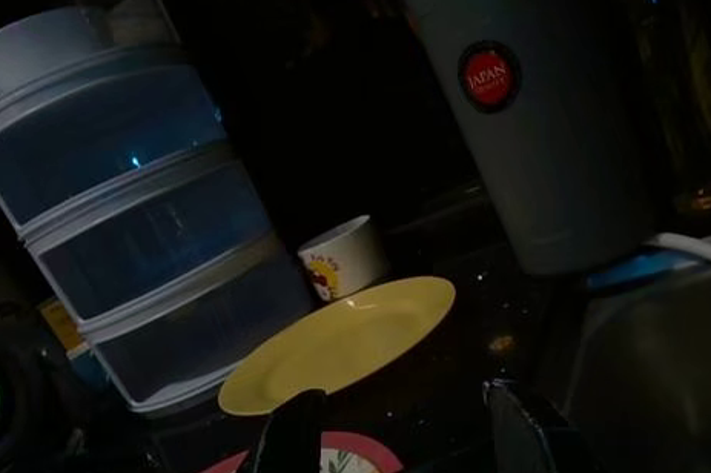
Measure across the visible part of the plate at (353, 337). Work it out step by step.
True size ~ 21.2 cm
Edge pixels: (219, 404), (453, 288)
Size in the image = sqrt((453 - 219)**2 + (404 - 288)**2) = 261 px
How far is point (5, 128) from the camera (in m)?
0.528
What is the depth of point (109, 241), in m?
0.578
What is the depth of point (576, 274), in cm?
47.1
